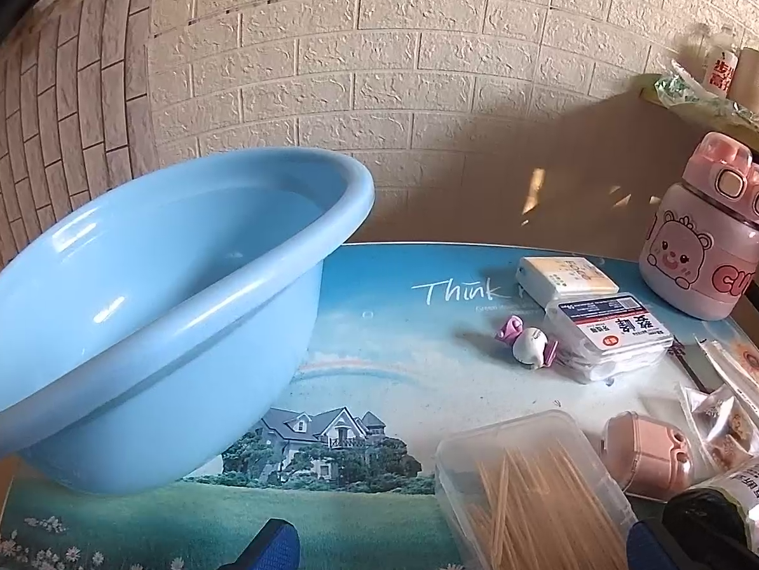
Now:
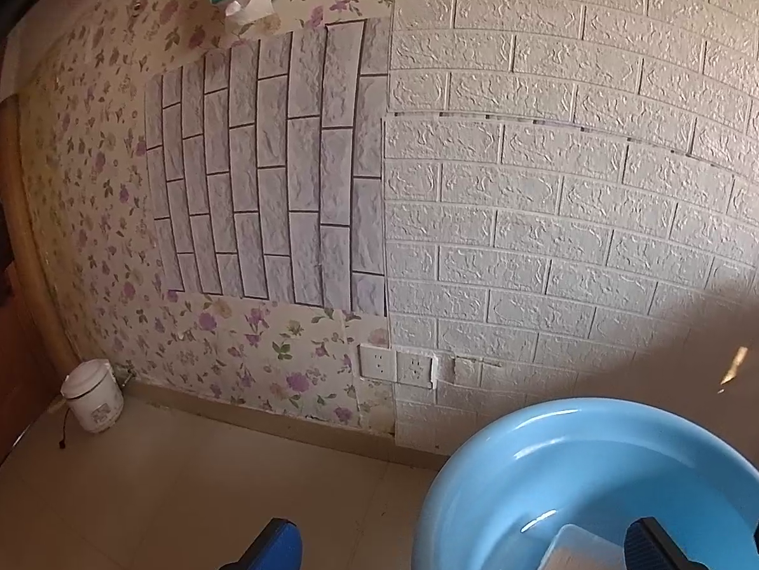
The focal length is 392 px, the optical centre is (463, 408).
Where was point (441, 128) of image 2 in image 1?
[188, 36]
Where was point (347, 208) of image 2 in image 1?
[123, 132]
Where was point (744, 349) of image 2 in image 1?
[540, 171]
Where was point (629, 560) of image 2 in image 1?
on the gripper
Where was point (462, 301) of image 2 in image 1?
hidden
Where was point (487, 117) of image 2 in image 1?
[226, 13]
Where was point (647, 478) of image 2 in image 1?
[251, 235]
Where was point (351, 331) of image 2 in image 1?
hidden
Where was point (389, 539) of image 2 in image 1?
hidden
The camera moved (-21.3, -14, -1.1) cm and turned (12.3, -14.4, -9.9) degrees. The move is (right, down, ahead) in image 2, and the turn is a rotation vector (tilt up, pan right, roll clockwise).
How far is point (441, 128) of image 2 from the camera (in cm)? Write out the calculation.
Same point in image 1: (188, 36)
Lens distortion: too large to triangulate
Depth ≈ 51.0 cm
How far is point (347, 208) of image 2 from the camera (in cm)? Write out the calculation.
Same point in image 1: (123, 132)
Lens distortion: too large to triangulate
Depth ≈ 62.6 cm
